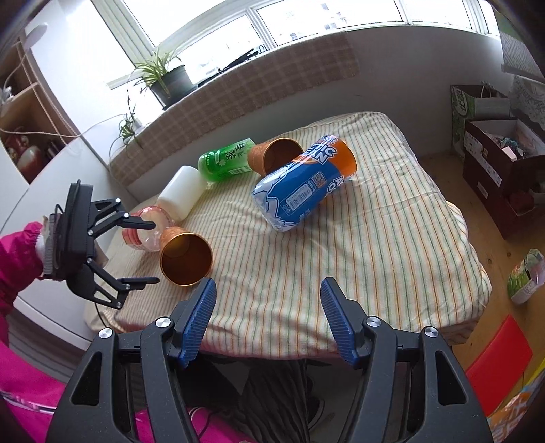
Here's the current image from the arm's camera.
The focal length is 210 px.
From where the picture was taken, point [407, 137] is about 484 mm away.
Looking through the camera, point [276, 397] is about 260 mm away.
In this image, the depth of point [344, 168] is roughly 226 mm.
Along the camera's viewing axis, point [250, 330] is 191 mm out.
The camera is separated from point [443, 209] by 171 mm.
